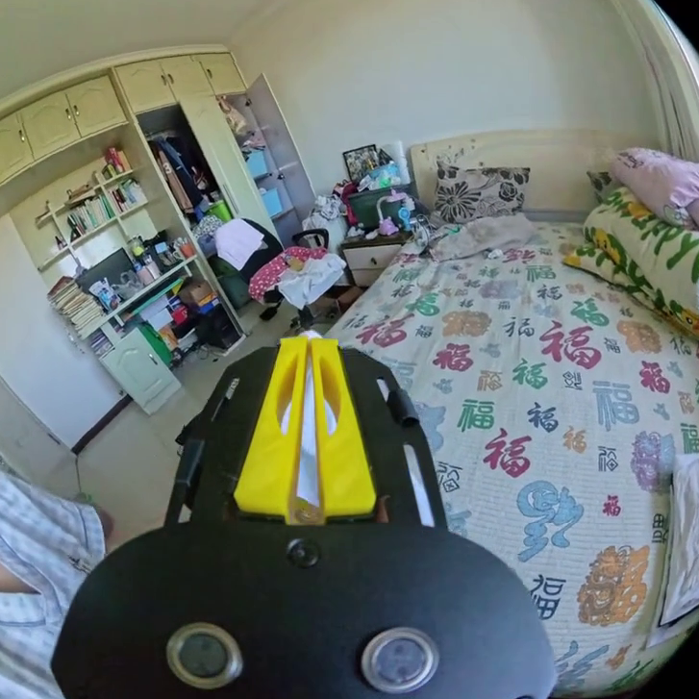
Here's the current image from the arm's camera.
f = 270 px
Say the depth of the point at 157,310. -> Approximately 1.84 m
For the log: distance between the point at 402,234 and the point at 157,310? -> Approximately 2.01 m
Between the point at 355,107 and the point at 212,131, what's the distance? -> Approximately 1.23 m
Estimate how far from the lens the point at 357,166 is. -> Approximately 2.00 m
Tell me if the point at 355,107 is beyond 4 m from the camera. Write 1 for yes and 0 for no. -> 0
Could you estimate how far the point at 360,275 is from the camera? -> Approximately 2.05 m
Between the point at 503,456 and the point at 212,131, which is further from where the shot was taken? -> The point at 212,131
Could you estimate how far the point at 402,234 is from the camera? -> Approximately 1.77 m
